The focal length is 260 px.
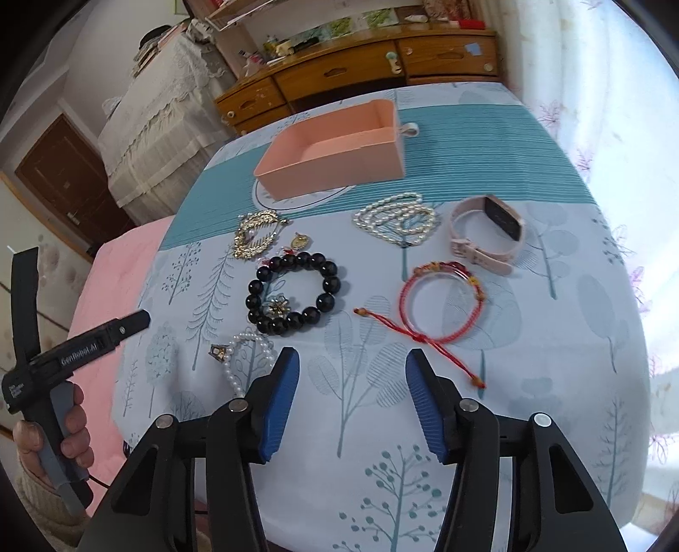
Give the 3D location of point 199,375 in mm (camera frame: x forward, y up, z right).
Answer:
(228, -88, -158)

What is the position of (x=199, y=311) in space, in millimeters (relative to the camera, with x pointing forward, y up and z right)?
(271, -23, -180)

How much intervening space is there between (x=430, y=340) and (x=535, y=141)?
0.29 metres

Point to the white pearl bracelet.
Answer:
(244, 361)

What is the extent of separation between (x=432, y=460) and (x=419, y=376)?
0.284ft

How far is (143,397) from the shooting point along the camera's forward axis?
24.6 cm

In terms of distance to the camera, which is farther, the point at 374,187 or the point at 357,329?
the point at 374,187

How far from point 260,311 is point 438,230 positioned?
0.17m

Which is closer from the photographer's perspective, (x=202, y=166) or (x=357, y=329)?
(x=357, y=329)

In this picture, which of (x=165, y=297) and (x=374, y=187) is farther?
(x=165, y=297)

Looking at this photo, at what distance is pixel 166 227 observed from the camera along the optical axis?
0.74 m

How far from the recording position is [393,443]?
0.491 ft

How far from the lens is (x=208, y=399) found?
0.21 metres

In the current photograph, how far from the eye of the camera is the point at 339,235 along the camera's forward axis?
0.25m

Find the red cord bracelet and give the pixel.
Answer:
(441, 306)

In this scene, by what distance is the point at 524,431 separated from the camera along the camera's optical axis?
0.06m

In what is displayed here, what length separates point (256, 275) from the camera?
26.1 cm

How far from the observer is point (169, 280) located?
33.2 centimetres

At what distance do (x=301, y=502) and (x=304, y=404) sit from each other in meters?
0.08
